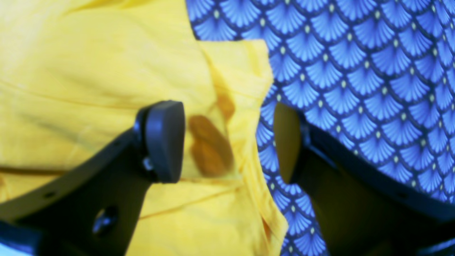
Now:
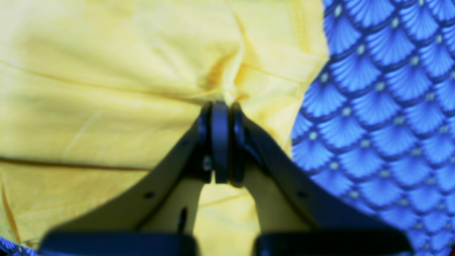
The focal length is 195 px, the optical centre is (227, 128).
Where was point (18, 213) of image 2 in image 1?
hidden
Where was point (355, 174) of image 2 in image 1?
hidden
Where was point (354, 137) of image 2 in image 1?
hidden
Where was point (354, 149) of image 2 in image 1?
hidden
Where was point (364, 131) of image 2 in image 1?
hidden
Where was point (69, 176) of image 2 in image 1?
hidden
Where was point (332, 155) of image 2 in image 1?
hidden
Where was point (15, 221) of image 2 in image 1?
hidden
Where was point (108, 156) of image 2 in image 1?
hidden
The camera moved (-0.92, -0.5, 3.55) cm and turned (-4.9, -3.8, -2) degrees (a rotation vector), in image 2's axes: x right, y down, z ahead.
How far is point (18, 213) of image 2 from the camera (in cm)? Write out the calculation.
Same point in image 1: hidden, so can't triangulate
Depth ≈ 12.9 cm
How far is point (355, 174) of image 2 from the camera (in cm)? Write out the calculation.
Same point in image 1: hidden, so can't triangulate
Depth ≈ 14.9 cm
